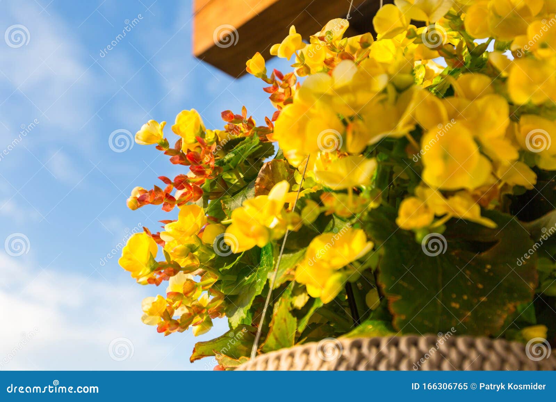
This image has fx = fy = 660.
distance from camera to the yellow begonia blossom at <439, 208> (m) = 0.495
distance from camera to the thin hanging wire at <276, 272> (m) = 0.509
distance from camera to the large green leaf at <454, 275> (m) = 0.531
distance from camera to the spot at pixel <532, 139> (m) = 0.533
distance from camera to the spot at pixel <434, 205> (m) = 0.495
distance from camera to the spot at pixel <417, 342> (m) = 0.473
